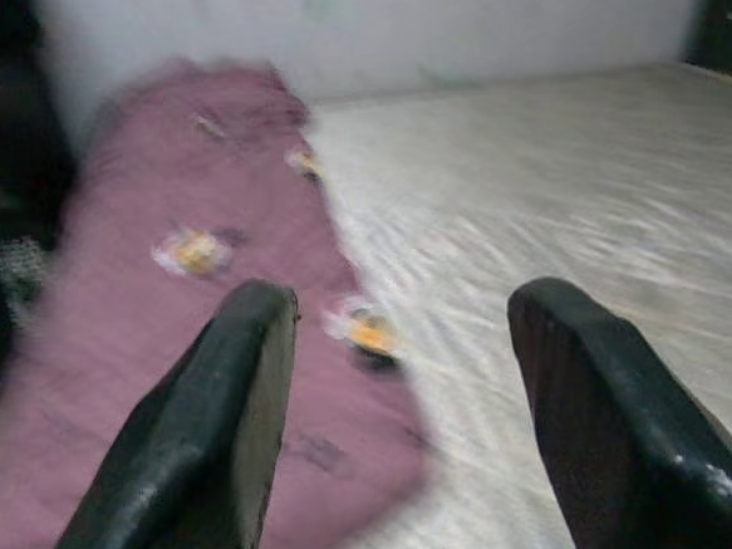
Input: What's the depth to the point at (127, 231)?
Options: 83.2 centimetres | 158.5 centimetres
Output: 83.2 centimetres
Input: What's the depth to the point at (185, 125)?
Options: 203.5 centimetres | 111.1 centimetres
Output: 111.1 centimetres
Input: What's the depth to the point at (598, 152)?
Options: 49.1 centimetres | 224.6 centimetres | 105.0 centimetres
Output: 105.0 centimetres
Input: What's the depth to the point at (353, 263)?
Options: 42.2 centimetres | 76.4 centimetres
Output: 76.4 centimetres
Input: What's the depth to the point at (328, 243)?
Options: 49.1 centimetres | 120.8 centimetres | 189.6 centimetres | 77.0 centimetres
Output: 77.0 centimetres
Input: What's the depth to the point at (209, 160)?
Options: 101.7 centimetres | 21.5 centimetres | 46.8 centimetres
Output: 101.7 centimetres
